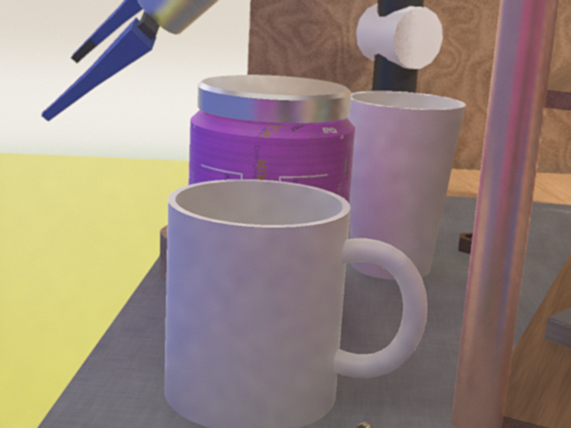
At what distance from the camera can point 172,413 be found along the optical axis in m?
0.378

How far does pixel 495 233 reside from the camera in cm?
35.0

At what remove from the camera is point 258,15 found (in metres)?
0.854

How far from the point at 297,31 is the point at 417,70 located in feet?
0.418

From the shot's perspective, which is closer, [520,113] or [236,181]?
[520,113]

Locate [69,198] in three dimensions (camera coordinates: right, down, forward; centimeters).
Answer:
(-99.1, -7.2, 404.7)

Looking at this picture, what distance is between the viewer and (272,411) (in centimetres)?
36.4

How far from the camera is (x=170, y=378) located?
38.1 cm

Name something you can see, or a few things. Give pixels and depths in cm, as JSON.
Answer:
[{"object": "cup", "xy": [401, 171], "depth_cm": 53.1}]

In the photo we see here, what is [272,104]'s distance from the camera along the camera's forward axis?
42.1 centimetres

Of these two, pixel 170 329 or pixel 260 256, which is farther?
pixel 170 329

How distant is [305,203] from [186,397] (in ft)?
0.338

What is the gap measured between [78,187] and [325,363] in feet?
13.133

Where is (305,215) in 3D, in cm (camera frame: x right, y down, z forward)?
(0.9, 0.1, 41.0)

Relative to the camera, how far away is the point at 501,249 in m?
0.351

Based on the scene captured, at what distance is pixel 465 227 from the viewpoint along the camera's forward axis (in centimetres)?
68.1

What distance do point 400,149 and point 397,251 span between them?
172 millimetres

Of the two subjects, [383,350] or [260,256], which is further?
[383,350]
